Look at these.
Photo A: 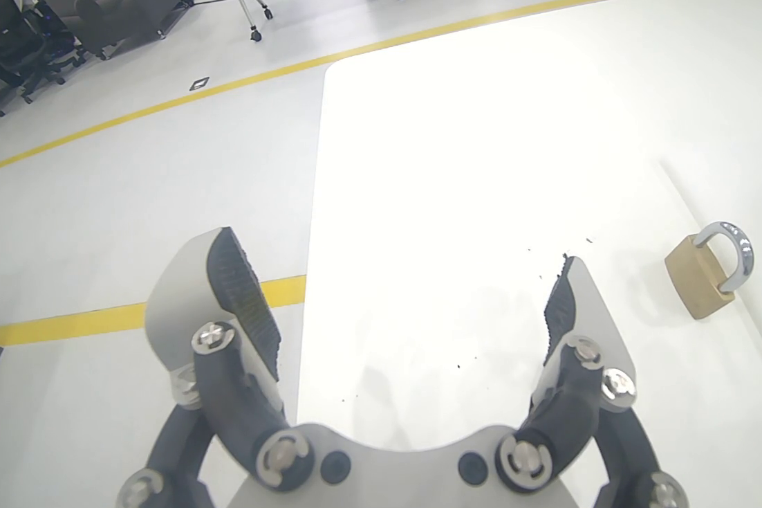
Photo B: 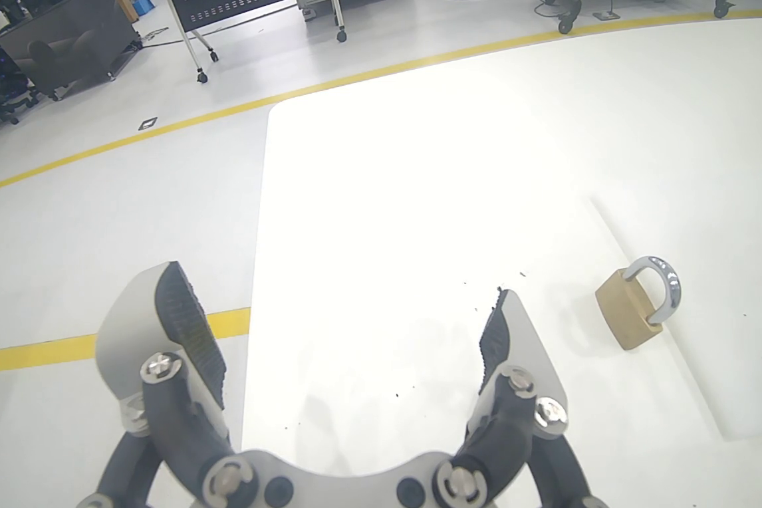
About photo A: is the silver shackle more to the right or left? right
